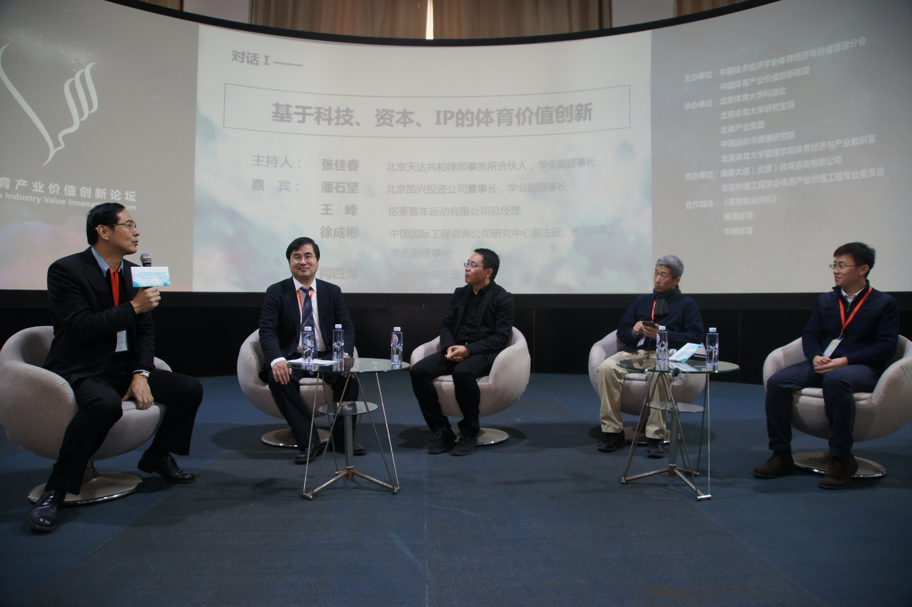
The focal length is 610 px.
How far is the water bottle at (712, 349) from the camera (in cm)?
298.9
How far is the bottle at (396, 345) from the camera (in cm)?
296.9
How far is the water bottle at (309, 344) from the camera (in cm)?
293.8
